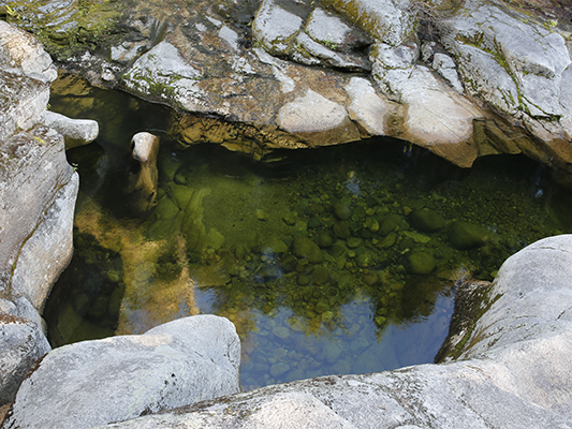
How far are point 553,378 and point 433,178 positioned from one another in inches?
174

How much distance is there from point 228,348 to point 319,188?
3410mm

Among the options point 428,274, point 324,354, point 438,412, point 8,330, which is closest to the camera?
point 438,412

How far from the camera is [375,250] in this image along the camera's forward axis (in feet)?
18.3

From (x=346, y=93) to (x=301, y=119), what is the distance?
1.07m

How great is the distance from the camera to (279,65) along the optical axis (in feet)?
25.0

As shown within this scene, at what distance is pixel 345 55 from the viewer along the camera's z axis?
25.2 ft

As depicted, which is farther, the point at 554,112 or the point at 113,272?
the point at 554,112

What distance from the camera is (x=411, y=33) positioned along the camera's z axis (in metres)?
7.85

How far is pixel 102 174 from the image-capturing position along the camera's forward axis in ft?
20.3

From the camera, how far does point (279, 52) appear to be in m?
7.69

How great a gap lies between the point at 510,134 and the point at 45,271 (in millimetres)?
7360

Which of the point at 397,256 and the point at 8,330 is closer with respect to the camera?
the point at 8,330

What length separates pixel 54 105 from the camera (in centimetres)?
711

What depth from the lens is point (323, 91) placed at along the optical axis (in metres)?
7.26

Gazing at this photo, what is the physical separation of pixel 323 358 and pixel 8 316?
10.0 ft

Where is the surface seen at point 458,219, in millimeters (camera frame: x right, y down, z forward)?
(2650, 74, 6076)

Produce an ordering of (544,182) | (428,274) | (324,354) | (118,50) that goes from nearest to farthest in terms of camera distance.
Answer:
1. (324,354)
2. (428,274)
3. (544,182)
4. (118,50)

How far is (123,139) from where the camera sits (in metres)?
6.78

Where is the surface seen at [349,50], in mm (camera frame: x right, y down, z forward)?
(1236, -3191, 7750)

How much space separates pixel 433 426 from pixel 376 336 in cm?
258

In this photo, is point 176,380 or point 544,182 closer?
point 176,380

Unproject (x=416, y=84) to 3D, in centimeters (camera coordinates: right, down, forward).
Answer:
(242, -241, 733)
